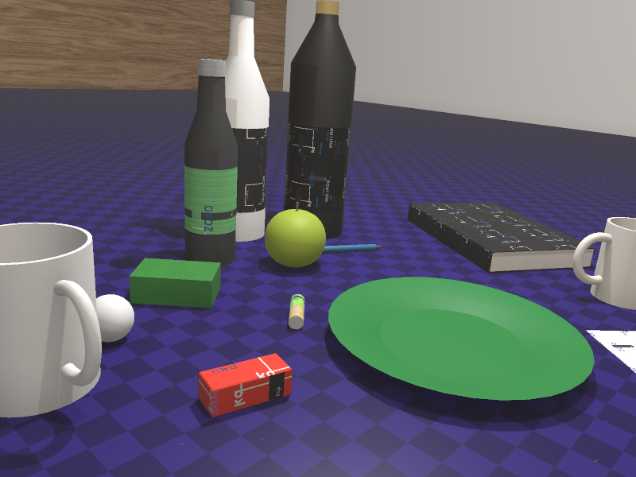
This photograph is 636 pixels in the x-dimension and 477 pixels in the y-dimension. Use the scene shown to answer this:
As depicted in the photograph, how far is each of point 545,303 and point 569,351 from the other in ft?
0.47

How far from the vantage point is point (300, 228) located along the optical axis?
628 mm

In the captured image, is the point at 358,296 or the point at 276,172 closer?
the point at 358,296

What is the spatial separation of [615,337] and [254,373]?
1.203ft

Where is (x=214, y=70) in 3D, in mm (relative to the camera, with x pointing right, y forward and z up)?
(-111, 592, 180)

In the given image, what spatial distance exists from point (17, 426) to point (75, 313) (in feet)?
0.26

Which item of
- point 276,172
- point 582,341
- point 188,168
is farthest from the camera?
point 276,172

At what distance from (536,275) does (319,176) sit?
0.31 metres

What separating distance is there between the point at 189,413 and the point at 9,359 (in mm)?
121

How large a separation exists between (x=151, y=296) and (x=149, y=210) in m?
0.34

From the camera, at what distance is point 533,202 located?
1089mm

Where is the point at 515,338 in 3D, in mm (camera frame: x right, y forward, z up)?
(185, 516, -93)

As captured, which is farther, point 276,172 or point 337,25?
point 276,172

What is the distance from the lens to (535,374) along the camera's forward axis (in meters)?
0.45

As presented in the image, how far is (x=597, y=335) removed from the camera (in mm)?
543

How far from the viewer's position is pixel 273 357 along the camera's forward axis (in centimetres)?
41.9

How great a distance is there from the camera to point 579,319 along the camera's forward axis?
57.7 centimetres

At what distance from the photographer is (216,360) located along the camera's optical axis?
0.45m

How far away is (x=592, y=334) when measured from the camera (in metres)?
0.54

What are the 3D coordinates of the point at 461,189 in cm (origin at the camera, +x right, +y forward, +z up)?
(30.1, 115.8, 10.3)

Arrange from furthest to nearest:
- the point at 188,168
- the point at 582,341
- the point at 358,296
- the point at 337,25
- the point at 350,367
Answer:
the point at 337,25
the point at 188,168
the point at 358,296
the point at 582,341
the point at 350,367

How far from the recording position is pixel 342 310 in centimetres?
51.9
